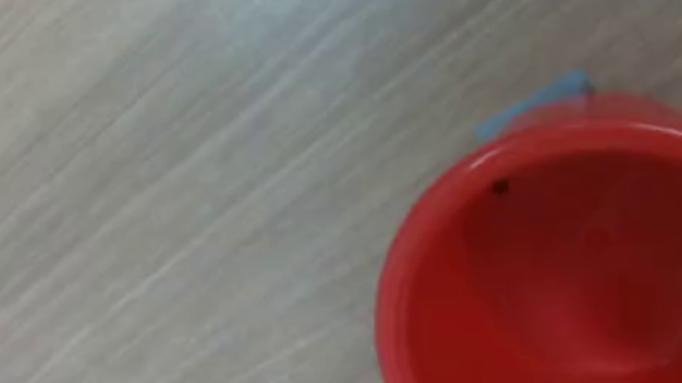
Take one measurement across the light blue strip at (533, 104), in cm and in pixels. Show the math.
Real span: about 3.4 cm
Endpoints: (475, 132), (587, 79)
Span in pixels = sqrt((587 - 475)^2 + (132 - 79)^2) = 124 px
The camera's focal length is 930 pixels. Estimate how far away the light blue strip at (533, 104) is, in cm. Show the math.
Depth = focal length * real span / span in pixels = 930 * 3.4 / 124 = 25.5 cm
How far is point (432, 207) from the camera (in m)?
0.192
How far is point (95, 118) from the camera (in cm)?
28.8
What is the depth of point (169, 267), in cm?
29.4
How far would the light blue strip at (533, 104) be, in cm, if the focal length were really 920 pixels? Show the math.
Depth = focal length * real span / span in pixels = 920 * 3.4 / 124 = 25.2 cm
